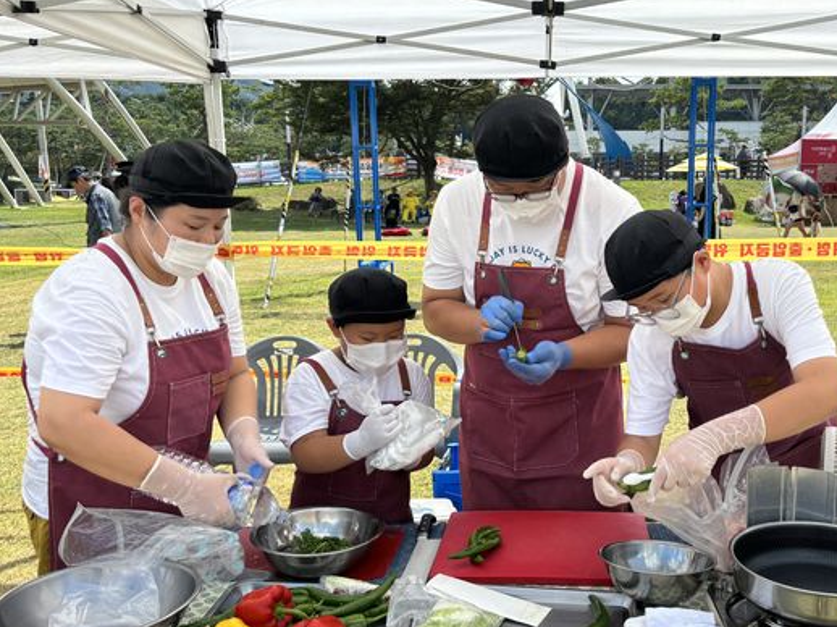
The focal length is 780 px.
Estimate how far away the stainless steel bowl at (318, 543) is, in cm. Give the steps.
Edge pixels: (251, 533), (382, 533)
Actual size ≈ 37.2 cm
Size in the image = 382 - 251 = 131 px
Depth = focal length · actual size / size in the image = 780 · 37.2 / 131 = 221.5 cm
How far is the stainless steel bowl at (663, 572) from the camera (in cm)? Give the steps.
Edge pixels: (608, 574), (714, 571)
Actual size ≈ 25.8 cm
Size in the image = √((714 - 608)² + (574 - 571)²) = 106 px
Depth = focal length · actual size / size in the image = 780 · 25.8 / 106 = 189.8 cm
